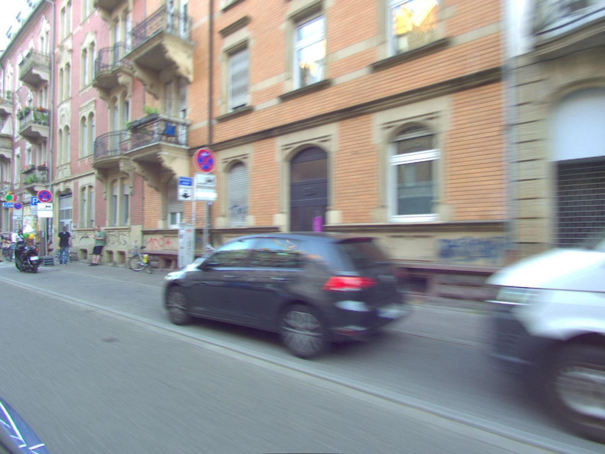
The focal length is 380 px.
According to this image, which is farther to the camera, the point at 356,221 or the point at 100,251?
the point at 100,251

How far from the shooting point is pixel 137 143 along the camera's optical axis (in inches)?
605

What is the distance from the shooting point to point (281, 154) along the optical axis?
33.0 feet

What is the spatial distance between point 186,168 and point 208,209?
70.5 inches

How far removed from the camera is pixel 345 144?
8.70 m

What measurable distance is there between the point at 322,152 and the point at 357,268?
5479 millimetres

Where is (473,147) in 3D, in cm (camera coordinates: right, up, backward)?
(310, 141, -681)

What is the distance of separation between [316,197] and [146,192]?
828cm

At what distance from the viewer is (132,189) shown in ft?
50.9

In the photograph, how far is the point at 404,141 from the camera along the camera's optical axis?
328 inches

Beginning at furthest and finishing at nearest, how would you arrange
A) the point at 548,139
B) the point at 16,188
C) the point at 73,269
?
the point at 16,188
the point at 73,269
the point at 548,139

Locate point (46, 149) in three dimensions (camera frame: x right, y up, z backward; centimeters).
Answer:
(-1664, 490, -2467)

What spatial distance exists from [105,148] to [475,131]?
1638 centimetres

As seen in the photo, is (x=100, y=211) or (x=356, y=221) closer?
(x=356, y=221)

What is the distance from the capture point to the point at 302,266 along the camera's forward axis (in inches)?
173

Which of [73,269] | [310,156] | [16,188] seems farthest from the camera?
[16,188]

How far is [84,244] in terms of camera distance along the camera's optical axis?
19.2 metres

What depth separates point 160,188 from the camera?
14.0 metres

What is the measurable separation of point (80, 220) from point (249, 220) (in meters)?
13.7

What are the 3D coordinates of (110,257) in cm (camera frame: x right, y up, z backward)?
(-860, -133, -1699)

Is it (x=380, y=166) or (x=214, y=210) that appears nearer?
(x=380, y=166)

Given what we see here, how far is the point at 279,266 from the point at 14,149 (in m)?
33.9

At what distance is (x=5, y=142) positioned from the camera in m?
29.7
